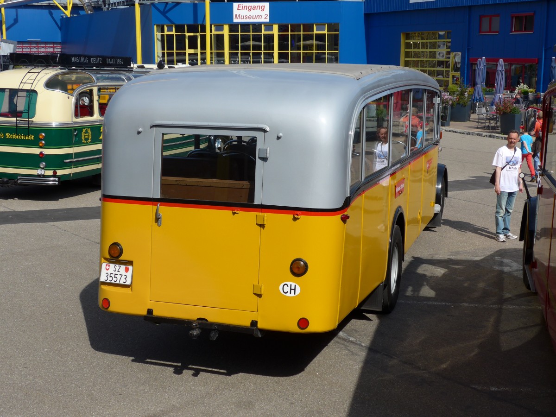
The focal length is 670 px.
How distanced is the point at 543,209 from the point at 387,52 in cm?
3289

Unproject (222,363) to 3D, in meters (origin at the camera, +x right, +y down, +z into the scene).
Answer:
(-0.50, 1.41, 6.06)

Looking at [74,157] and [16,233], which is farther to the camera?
[74,157]

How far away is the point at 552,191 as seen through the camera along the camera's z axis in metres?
5.96

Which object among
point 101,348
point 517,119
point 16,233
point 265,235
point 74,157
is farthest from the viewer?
point 517,119

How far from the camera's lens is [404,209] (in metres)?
7.84

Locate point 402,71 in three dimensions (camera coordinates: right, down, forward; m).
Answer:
(1.39, -1.54, 7.45)

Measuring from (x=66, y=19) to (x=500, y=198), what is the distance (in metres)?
44.5

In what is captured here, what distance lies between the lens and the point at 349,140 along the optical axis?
5387 millimetres

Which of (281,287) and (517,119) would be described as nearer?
(281,287)

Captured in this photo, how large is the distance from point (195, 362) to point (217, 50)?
3432 cm

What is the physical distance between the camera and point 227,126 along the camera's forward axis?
209 inches

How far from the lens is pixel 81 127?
1395 centimetres

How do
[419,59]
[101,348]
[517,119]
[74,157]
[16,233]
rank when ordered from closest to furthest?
[101,348] → [16,233] → [74,157] → [517,119] → [419,59]

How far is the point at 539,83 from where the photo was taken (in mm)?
30219

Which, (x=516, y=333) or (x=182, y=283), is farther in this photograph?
(x=516, y=333)

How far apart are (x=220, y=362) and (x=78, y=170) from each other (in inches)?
352

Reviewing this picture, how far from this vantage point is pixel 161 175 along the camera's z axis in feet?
18.3

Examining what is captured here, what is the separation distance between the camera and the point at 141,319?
7.10 meters

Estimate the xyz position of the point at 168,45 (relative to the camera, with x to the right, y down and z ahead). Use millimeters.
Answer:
(-6318, -9430, 38594)

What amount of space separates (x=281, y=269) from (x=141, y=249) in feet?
4.04

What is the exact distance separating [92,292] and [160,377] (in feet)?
8.40

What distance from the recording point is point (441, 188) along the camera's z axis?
11.1 metres
